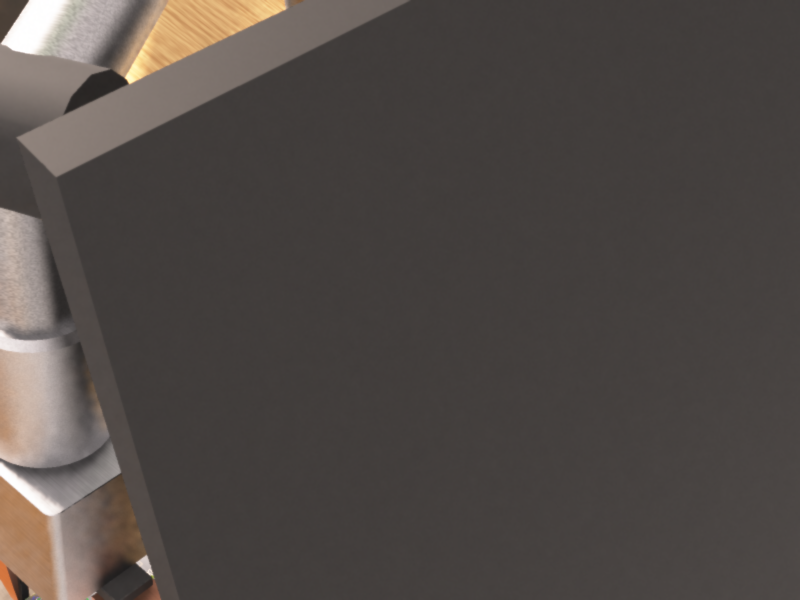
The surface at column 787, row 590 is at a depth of 1.20 metres.
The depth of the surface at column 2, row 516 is 0.48 metres.
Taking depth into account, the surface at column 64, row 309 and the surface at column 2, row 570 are 0.20 metres apart.
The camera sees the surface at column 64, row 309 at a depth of 0.43 metres.
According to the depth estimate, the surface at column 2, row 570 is 0.57 metres from the camera.
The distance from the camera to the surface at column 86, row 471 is 0.47 metres.
